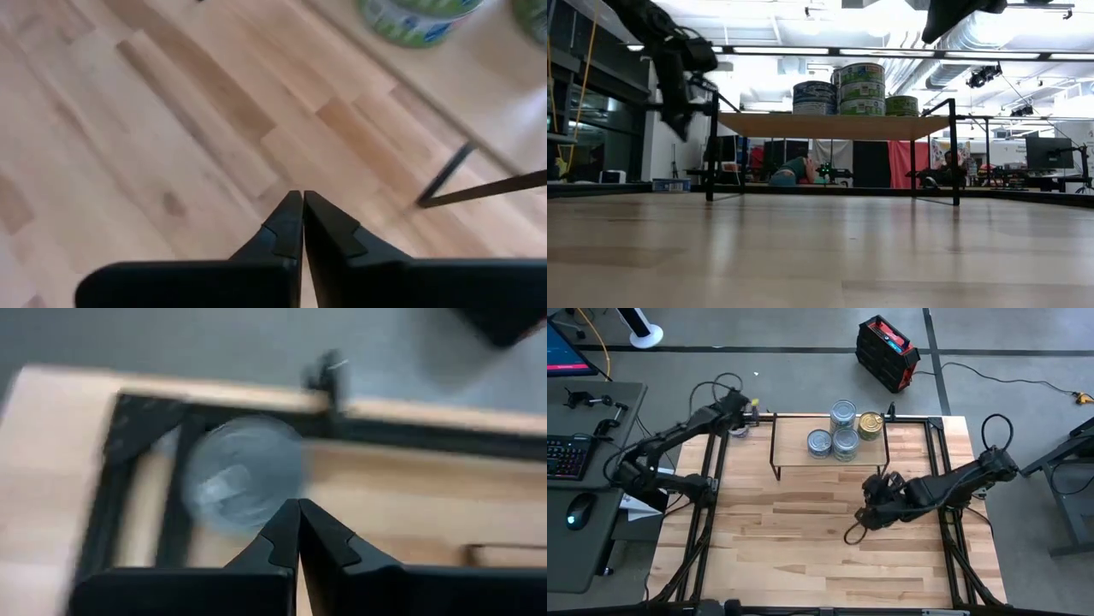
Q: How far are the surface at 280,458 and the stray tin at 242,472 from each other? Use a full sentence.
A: Measured point to point, the surface at 280,458 and the stray tin at 242,472 are 3.2 cm apart.
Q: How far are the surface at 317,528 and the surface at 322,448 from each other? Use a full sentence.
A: Measured point to point, the surface at 317,528 and the surface at 322,448 are 16.7 cm apart.
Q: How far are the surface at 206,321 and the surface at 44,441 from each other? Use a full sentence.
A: Measured point to point, the surface at 206,321 and the surface at 44,441 are 93.5 cm apart.
